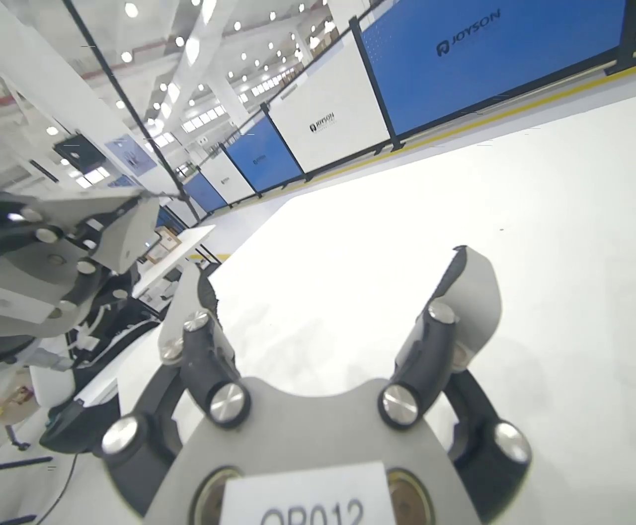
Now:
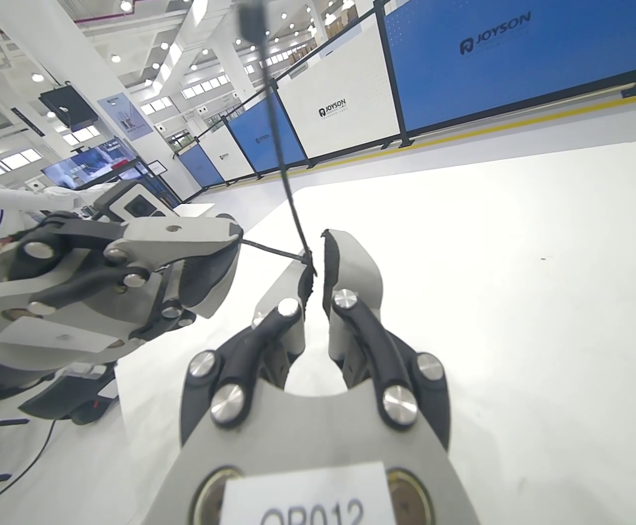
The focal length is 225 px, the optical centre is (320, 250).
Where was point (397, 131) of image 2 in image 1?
[387, 136]
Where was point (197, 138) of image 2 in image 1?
[198, 166]
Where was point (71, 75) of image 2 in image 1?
[80, 124]
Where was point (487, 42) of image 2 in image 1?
[462, 42]
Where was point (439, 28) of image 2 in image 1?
[414, 35]
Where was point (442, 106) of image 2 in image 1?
[428, 106]
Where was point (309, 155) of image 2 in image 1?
[305, 169]
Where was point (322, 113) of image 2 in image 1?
[313, 129]
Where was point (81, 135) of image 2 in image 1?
[92, 177]
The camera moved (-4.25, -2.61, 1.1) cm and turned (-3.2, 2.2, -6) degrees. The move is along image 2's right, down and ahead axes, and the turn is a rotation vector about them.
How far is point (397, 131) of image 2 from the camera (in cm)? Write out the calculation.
Same point in image 1: (387, 136)
Lens distortion: small
Without the rotation = (387, 136) rotated by (3.2, -2.2, 6) degrees = (392, 129)
Disparity in x = 392 − 397 = -5 px, too small to triangulate
Depth by eye ≈ 223.2 cm
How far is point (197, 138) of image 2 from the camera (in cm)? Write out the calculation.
Same point in image 1: (198, 166)
Lens distortion: small
Without the rotation = (198, 166) rotated by (3.2, -2.2, 6) degrees = (194, 136)
Disparity in x = 194 − 197 = -3 px, too small to triangulate
Depth by eye ≈ 413.7 cm
